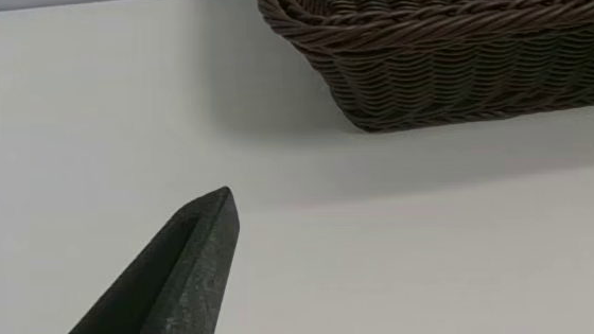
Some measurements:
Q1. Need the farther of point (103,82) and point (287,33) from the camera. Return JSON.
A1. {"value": "point (103,82)"}

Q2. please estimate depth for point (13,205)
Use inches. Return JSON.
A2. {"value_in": 16.4}

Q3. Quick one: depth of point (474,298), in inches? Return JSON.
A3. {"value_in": 12.7}

